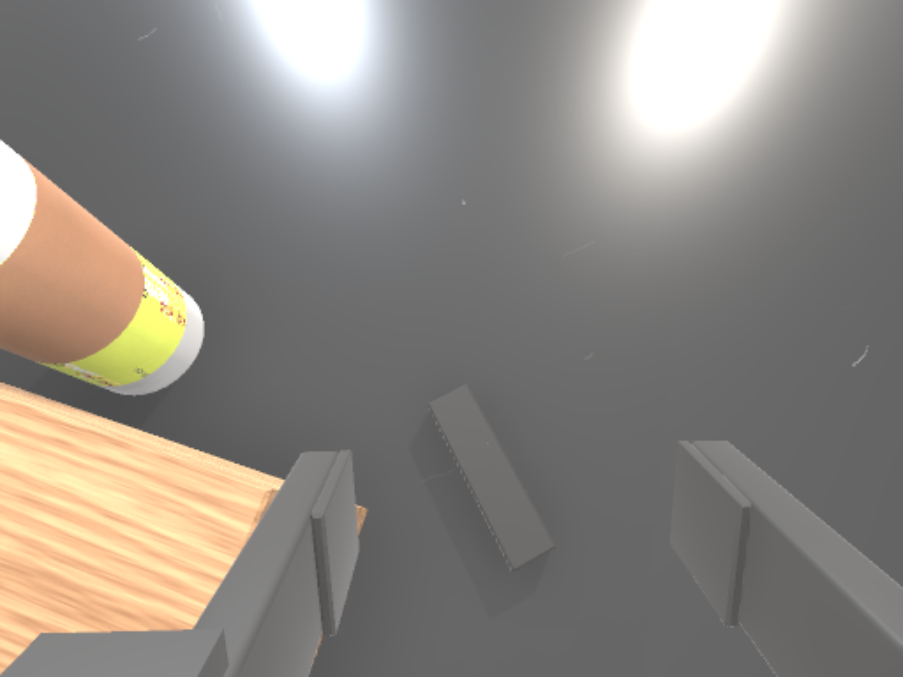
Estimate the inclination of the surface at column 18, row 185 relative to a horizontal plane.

Approx. 90 deg.

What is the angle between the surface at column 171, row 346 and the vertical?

Approx. 1 deg.

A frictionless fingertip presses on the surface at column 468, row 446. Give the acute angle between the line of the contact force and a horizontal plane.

Approx. 90 deg.

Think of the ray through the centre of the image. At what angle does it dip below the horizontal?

Approx. 70 deg.

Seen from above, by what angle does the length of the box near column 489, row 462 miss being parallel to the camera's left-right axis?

Approx. 63 deg.

